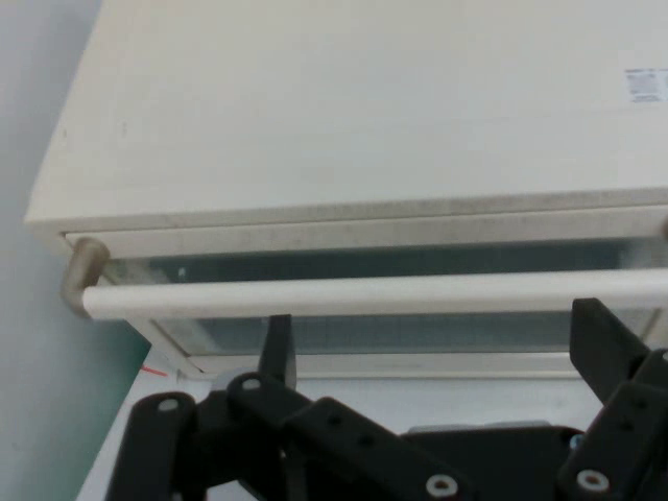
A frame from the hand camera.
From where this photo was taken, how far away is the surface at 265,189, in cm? 39 centimetres.
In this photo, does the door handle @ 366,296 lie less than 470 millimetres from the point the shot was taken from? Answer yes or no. Yes.
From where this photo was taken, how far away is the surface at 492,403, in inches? 24 inches.
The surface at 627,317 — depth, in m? 0.47 metres.
